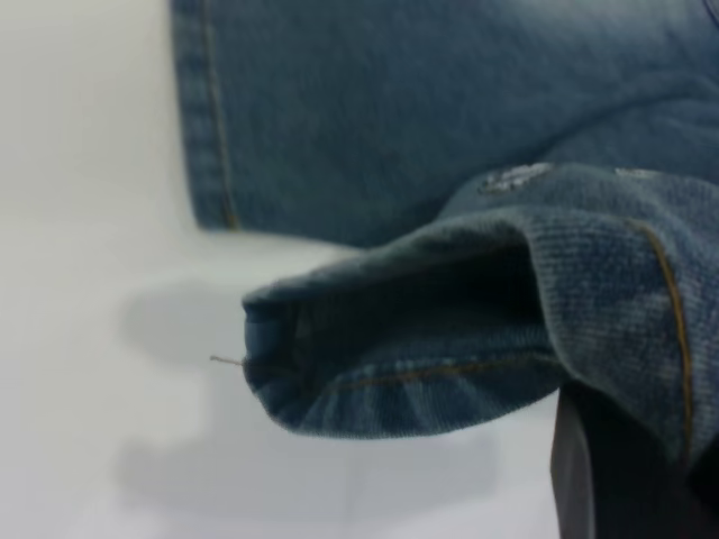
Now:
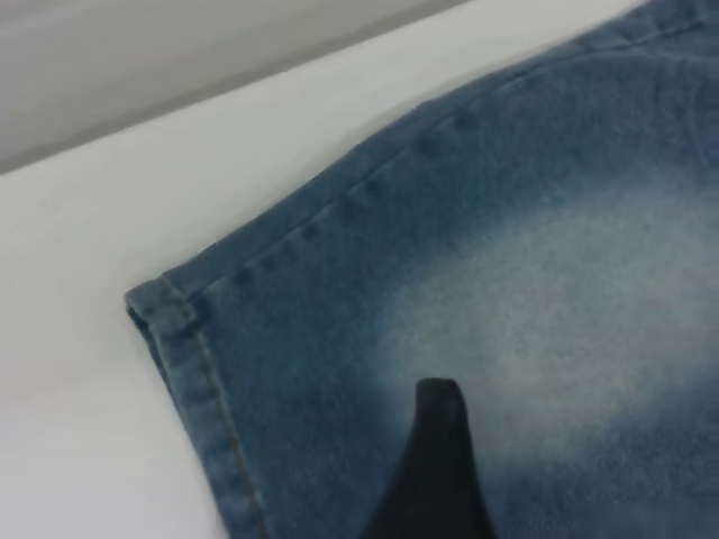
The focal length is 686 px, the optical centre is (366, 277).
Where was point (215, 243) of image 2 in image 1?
out of view
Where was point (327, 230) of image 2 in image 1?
out of view
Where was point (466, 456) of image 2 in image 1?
on the gripper
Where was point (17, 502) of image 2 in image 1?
out of view
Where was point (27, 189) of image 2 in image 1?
out of view
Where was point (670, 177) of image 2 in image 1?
out of view
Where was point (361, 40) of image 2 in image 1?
out of view
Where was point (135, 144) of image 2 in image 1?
out of view
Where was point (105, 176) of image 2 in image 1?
out of view
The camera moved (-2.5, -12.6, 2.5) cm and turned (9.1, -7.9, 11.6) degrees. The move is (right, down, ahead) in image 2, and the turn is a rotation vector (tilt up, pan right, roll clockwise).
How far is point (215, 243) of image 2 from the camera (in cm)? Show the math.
Match in image 1: out of view, so can't triangulate
Depth ~ 31.7 cm
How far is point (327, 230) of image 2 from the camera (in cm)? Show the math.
Match in image 1: out of view, so can't triangulate
Depth ~ 31.7 cm
